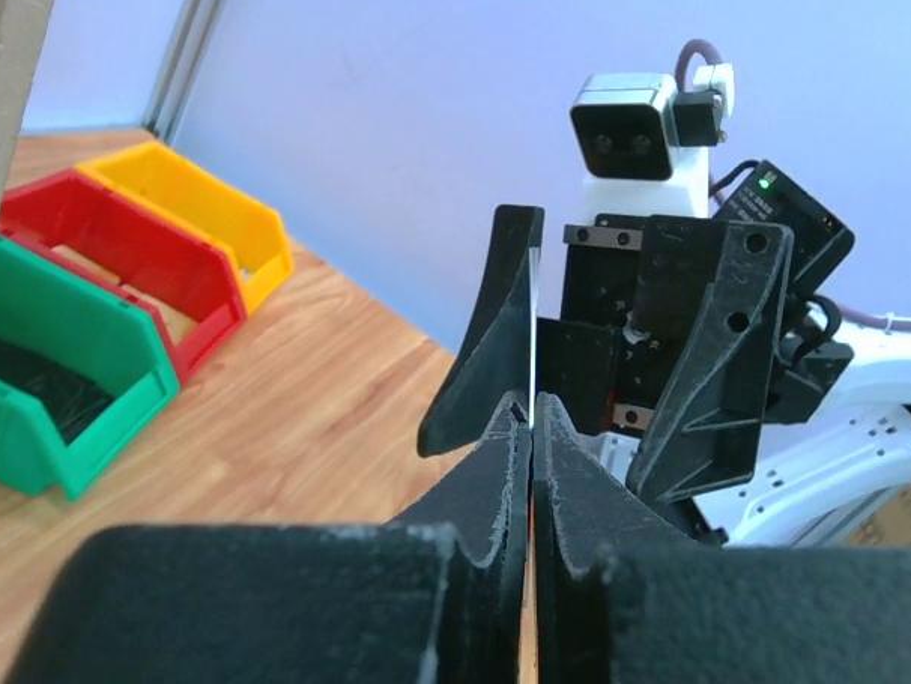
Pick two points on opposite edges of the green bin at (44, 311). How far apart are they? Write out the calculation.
Physical span ≈ 14.1 cm
Opposite edges: (38, 493), (92, 285)
Span in the image = sqrt((92 - 38)^2 + (493 - 285)^2) = 215 px
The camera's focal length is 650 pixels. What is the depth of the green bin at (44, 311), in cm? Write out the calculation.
Distance from the camera = focal length * physical span / span in the image = 650 * 14.1 / 215 = 42.6 cm
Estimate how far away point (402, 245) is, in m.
0.843
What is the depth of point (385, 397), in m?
0.672
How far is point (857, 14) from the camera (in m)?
0.645
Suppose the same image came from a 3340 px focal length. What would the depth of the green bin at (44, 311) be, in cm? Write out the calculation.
Distance from the camera = focal length * physical span / span in the image = 3340 * 14.1 / 215 = 219.0 cm
